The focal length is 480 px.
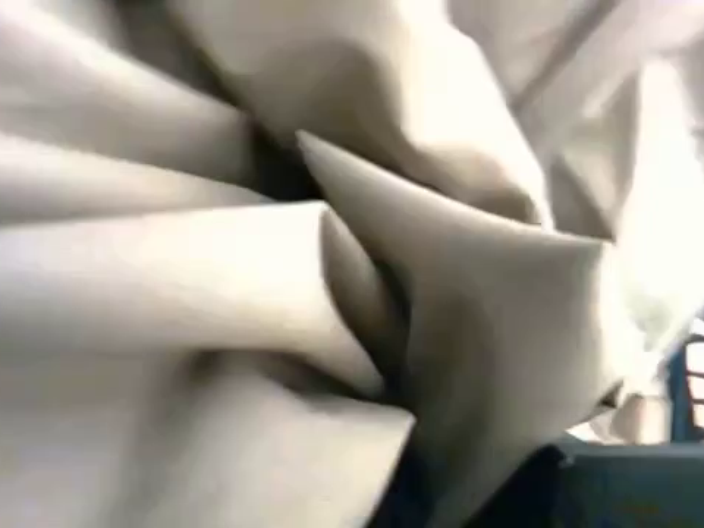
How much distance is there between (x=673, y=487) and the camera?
0.118ft

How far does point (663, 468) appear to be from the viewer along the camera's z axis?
0.118ft

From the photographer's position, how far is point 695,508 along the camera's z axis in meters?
0.037

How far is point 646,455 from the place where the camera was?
0.121 ft

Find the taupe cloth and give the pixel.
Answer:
(251, 264)
